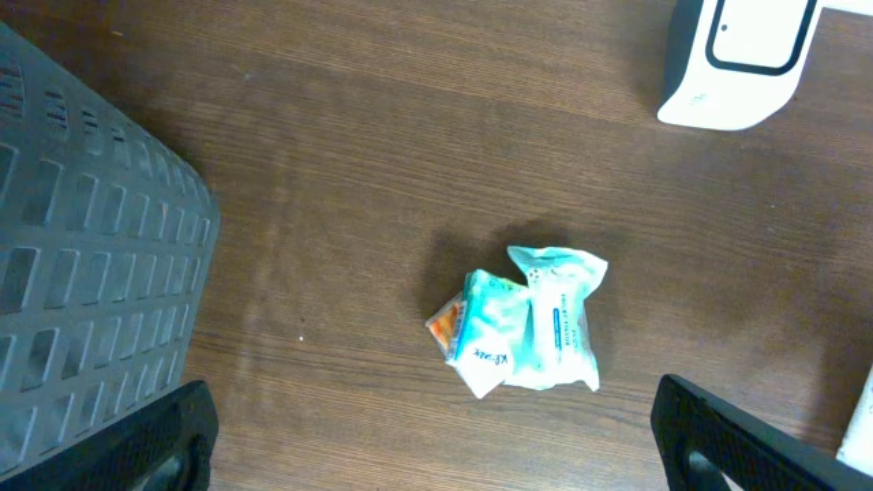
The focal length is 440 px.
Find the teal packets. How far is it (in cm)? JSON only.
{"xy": [532, 334], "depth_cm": 34.5}
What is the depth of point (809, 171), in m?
0.41
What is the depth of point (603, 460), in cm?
38.1
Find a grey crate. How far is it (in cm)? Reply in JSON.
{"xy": [82, 273], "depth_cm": 21.7}
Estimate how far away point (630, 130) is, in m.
0.41
